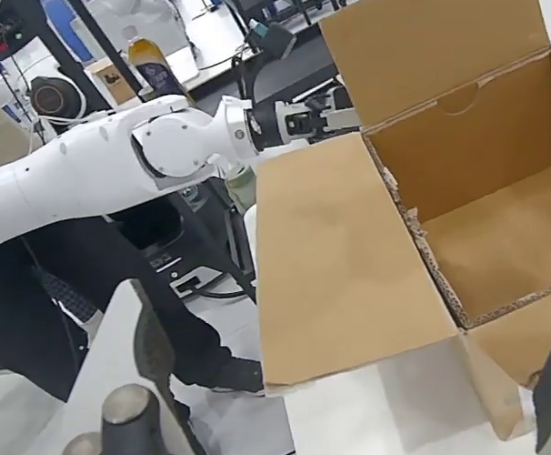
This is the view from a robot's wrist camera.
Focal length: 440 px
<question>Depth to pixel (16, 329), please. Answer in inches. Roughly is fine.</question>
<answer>33 inches</answer>
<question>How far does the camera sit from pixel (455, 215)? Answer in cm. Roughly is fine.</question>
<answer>53 centimetres</answer>
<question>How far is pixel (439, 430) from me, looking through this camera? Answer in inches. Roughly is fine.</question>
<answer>14 inches</answer>
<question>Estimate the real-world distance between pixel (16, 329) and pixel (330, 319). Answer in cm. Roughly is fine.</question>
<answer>74 centimetres</answer>
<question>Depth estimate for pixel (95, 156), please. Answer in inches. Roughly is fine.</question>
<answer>22 inches</answer>
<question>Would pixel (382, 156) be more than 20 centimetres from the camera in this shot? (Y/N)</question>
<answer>Y</answer>
